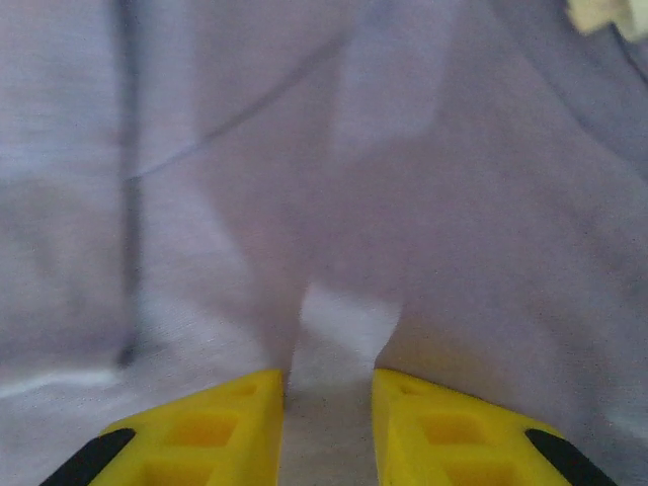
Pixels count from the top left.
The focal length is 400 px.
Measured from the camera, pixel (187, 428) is seven centimetres away.
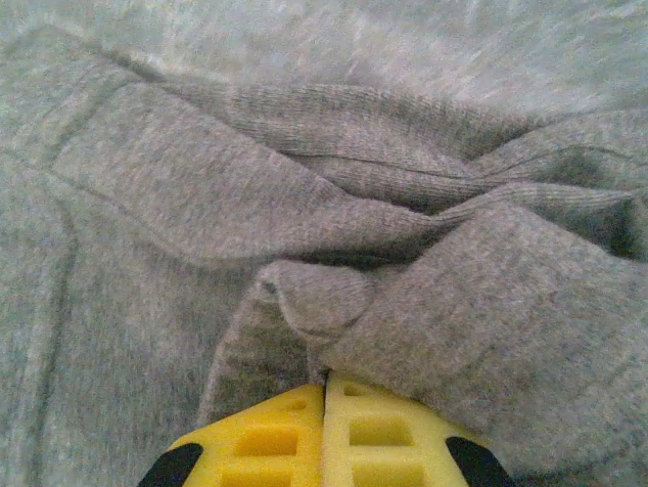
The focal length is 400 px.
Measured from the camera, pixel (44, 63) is ten centimetres away.
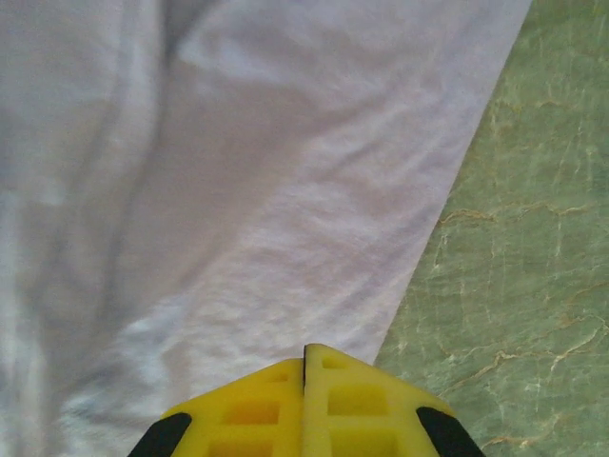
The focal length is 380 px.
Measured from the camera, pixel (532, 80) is seventeen centimetres away.
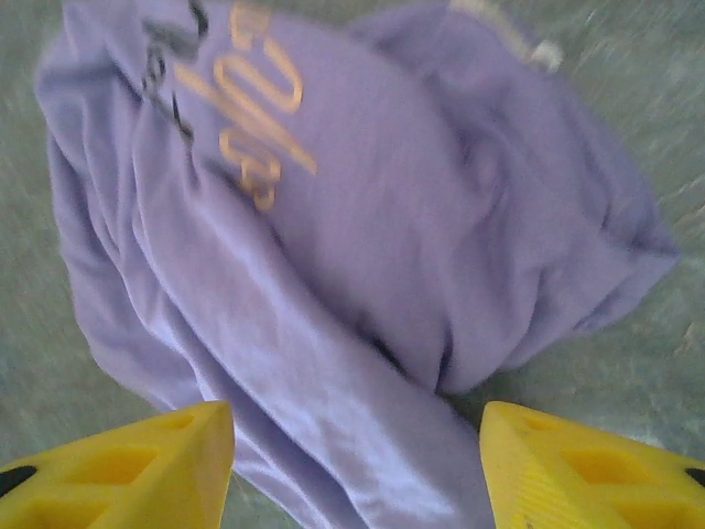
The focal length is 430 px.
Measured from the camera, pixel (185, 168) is eighteen centimetres away.
